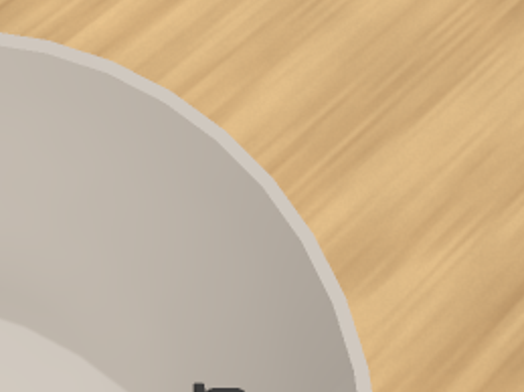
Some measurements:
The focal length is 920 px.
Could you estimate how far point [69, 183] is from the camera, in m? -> roughly 0.199m
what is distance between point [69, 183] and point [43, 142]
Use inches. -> roughly 0.4in
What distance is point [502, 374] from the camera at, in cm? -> roughly 23.3cm
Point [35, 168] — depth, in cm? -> roughly 19.7cm
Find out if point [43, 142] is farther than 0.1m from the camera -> yes
